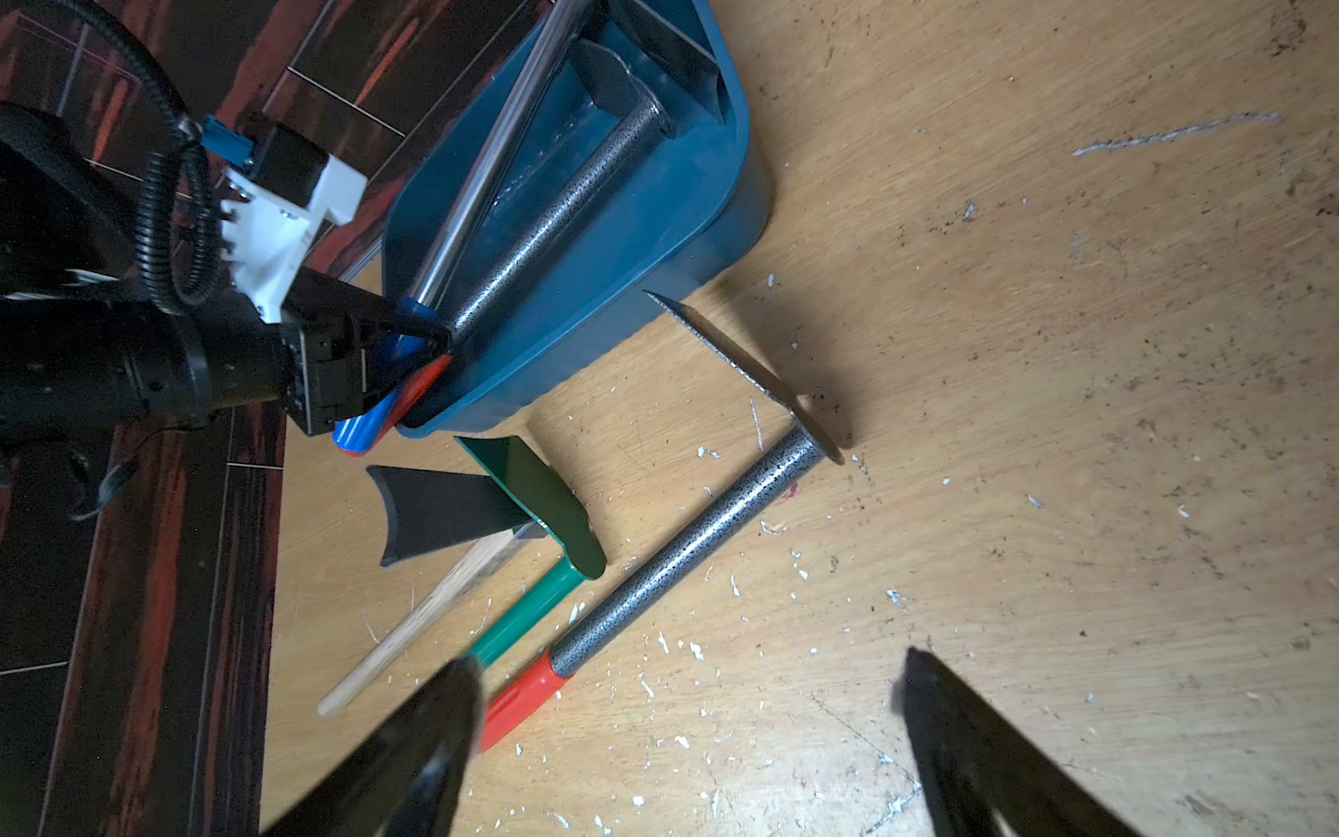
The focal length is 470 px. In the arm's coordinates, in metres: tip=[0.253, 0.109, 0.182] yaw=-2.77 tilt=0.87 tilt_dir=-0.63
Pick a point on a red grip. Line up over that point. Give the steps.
Red grip: pixel (537, 684)
Going straight down, the gripper lands at: (867, 595)
Error right in the picture ≈ -0.213 m
Error up in the picture ≈ -0.066 m
Picture right, in the arm's axes = (cos(yaw), sin(yaw)) = (cos(-2.77), sin(-2.77)) = (-0.932, -0.363)
Picture up, in the arm's axes = (-sin(yaw), cos(yaw)) = (0.363, -0.932)
Move = error right × picture right + error up × picture up = -0.213 × (-0.932, -0.363) + (-0.066) × (0.363, -0.932) = (0.175, 0.139) m
New position = tip + move = (0.253, 0.109) + (0.175, 0.139) = (0.428, 0.248) m
Distance to move = √(0.175² + 0.139²) = 0.223 m
Lined up to begin with (within 0.02 m)? 0.223 ≥ 0.02, so no
